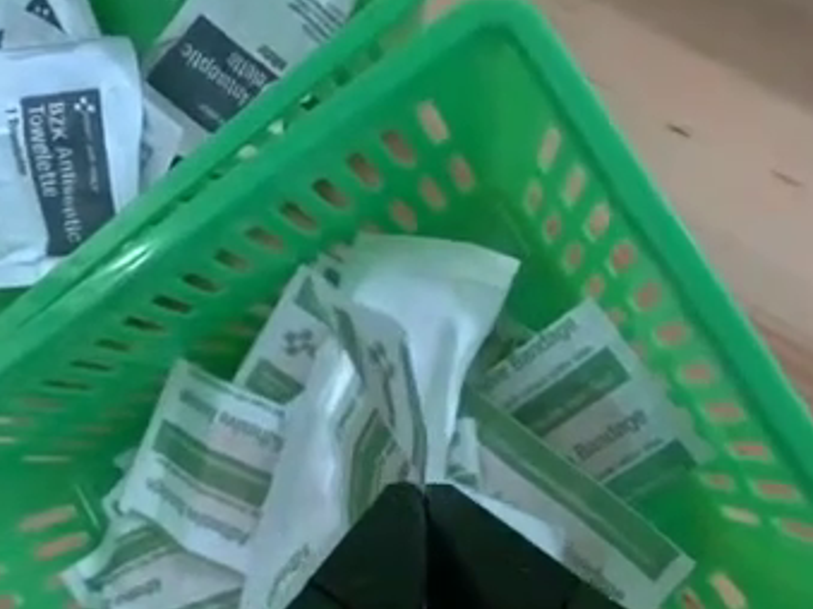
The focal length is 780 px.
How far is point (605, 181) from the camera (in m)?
0.11
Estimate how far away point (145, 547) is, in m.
0.16
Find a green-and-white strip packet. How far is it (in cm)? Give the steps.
Location: (571, 382)
Endpoints: (532, 340), (649, 489)
Span in pixels = sqrt((649 - 532)^2 + (489 - 340)^2) = 189 px
Physical span ≈ 3.3 cm
Distance from the camera = focal length * physical span / span in pixels = 780 * 3.3 / 189 = 13.6 cm
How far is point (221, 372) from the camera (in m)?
0.17
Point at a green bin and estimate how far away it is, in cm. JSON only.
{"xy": [466, 147], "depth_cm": 14.1}
